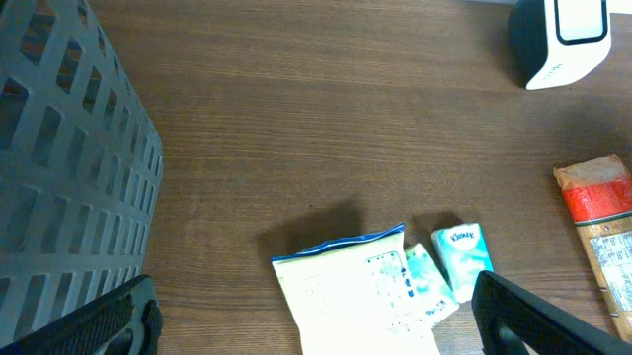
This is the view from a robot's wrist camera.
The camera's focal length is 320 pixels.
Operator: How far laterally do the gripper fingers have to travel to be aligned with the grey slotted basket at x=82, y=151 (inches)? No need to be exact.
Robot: Left: 5 inches
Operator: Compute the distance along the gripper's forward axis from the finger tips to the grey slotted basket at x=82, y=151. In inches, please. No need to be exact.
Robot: 4 inches
